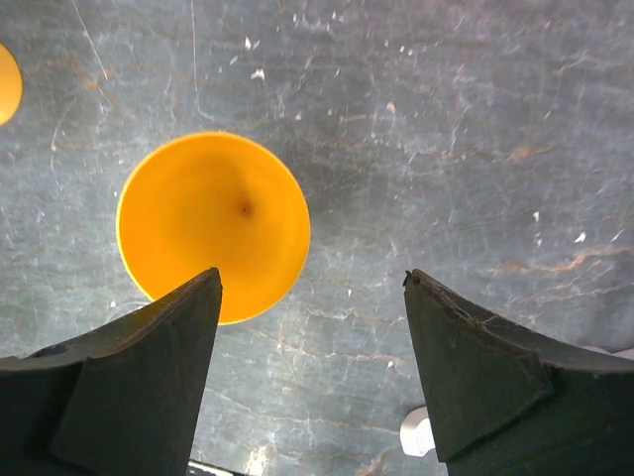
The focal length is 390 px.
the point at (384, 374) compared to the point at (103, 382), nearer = The point at (103, 382).
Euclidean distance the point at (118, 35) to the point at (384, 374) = 36.6 cm.
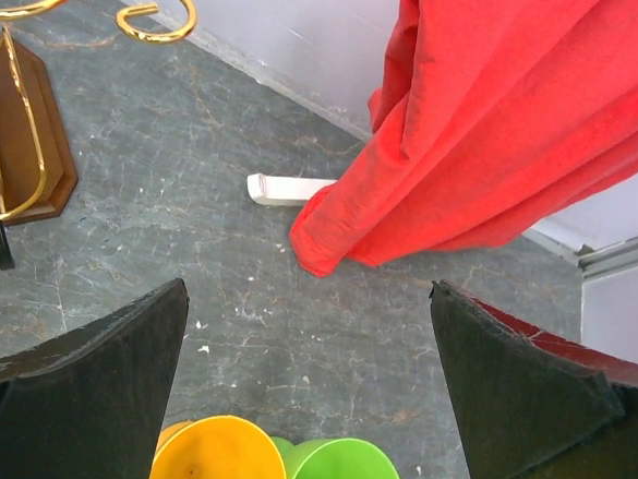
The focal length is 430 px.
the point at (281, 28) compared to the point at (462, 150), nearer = The point at (462, 150).
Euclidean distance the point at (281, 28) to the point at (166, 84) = 15.5 cm.
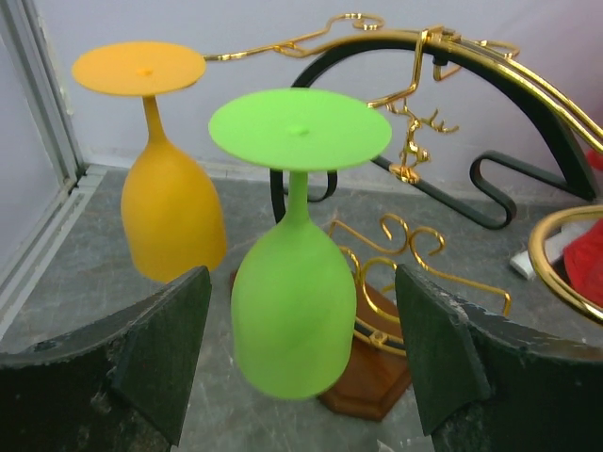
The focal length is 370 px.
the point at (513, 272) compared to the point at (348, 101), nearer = The point at (348, 101).
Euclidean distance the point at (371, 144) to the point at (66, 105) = 53.7 cm.
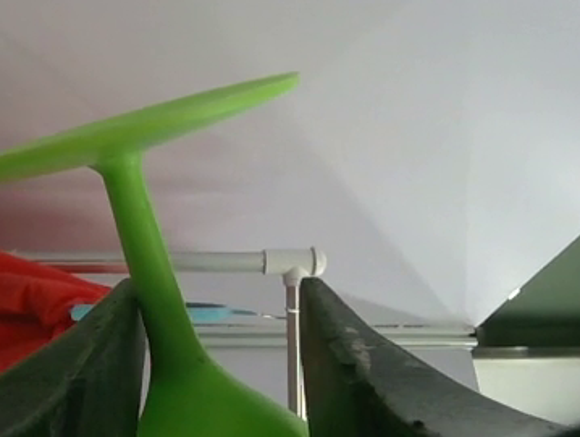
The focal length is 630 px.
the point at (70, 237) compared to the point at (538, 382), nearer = The point at (70, 237).
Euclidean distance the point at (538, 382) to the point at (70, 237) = 118.6 cm.
